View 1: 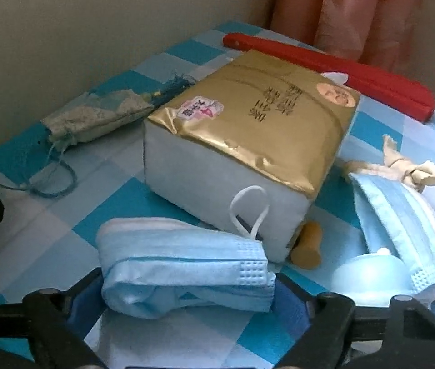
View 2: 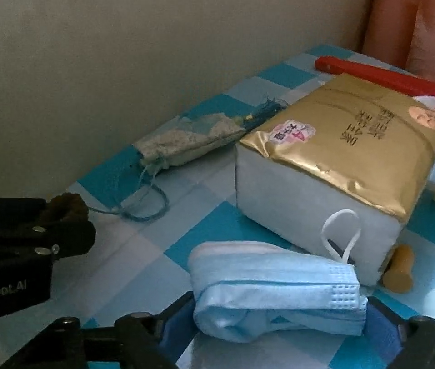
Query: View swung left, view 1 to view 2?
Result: Yes.
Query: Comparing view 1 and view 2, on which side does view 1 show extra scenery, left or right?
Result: Right.
